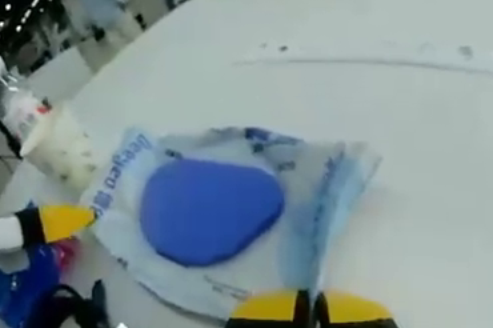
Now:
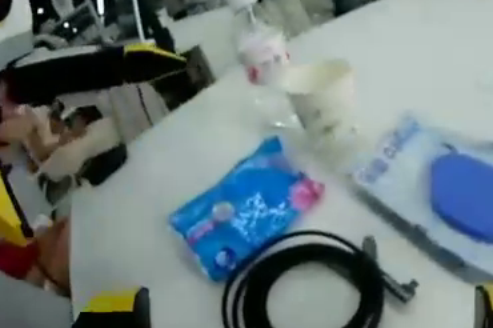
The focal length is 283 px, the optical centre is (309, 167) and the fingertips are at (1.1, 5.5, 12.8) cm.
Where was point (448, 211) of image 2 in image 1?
[154, 238]
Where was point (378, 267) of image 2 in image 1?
[105, 313]
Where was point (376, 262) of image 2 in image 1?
[104, 307]
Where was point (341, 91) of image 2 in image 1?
[58, 137]
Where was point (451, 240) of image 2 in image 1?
[156, 274]
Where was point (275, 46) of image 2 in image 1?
[26, 104]
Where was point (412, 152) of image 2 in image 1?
[132, 174]
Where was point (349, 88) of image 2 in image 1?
[70, 131]
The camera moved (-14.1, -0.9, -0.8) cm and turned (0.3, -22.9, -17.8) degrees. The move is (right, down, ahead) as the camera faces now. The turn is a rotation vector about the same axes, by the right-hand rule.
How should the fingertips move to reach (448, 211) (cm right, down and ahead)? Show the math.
In image 1: (154, 238)
Lens distortion: too large to triangulate
Depth ~ 18.9 cm
Right of the camera ~ 10.2 cm
Down from the camera ~ 3.2 cm
From the fingertips = (right, down, depth) - fingertips = (10.2, 3.2, 18.9) - (1.1, 5.5, 12.8) = (9.1, -2.3, 6.1) cm
Between the fingers? no
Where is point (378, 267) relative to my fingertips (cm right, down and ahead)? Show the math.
In image 1: (105, 313)
Lens distortion: too large to triangulate
Depth ~ 17.4 cm
Right of the camera ~ 4.6 cm
Down from the camera ~ 6.6 cm
From the fingertips = (right, down, depth) - fingertips = (4.6, 6.6, 17.4) - (1.1, 5.5, 12.8) = (3.5, 1.1, 4.6) cm
Between the fingers? no
